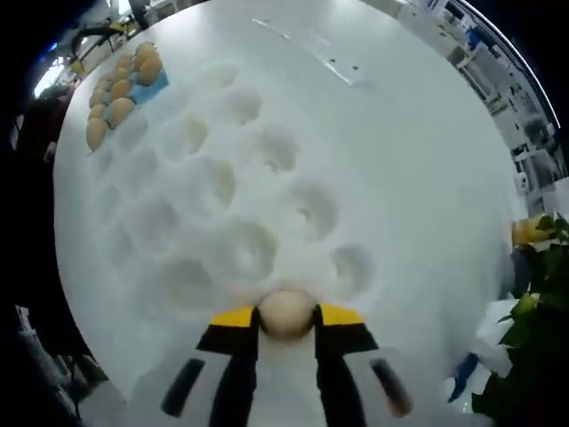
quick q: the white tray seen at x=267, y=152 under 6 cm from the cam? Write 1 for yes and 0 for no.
0
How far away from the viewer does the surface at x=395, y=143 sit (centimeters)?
17.1 cm
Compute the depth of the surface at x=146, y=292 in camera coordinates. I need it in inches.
5.1 in
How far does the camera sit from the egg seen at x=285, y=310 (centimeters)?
9.7 cm
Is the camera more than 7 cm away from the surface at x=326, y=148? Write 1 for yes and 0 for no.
1
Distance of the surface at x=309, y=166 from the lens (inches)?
6.2 in
